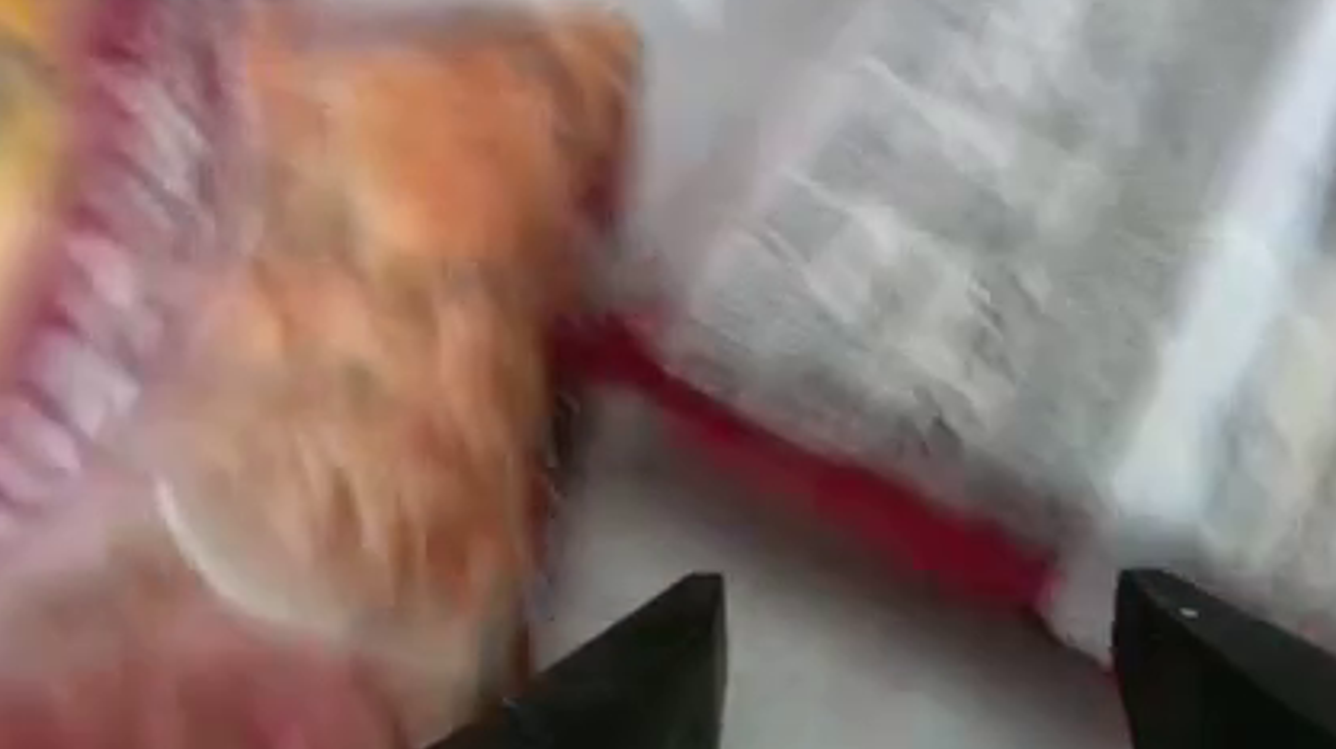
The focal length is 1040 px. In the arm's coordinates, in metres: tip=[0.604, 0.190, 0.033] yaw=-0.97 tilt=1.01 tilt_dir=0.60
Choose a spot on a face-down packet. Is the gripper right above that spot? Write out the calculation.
Face-down packet: pixel (1196, 305)
Where the gripper would land: (901, 685)
Error right in the image ≈ 0.031 m
Error up in the image ≈ 0.029 m
Image right, in the arm's axes = (cos(yaw), sin(yaw)) = (cos(-0.97), sin(-0.97)) = (0.565, -0.825)
Image up, in the arm's axes = (-sin(yaw), cos(yaw)) = (0.825, 0.565)
Move = error right * image right + error up * image up = 0.031 * (0.565, -0.825) + 0.029 * (0.825, 0.565) = (0.041, -0.009) m
Target = tip + move = (0.604, 0.190) + (0.041, -0.009) = (0.645, 0.181) m
Distance to move = sqrt(0.041^2 + (-0.009)^2) = 0.042 m
Lined up (within 0.02 m)? 0.042 >= 0.02, so no
